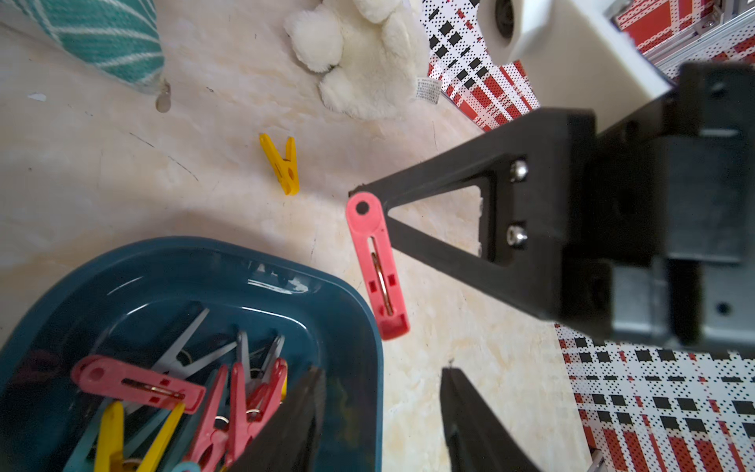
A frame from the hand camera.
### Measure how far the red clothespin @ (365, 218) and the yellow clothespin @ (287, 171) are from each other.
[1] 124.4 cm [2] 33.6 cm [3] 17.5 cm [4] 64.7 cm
3

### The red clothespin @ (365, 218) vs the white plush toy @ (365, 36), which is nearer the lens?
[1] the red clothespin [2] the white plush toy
1

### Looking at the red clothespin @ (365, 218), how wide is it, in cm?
1.2 cm.

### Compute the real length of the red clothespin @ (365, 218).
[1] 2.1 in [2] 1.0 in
1

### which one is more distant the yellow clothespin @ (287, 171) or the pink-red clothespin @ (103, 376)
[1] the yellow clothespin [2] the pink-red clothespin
1

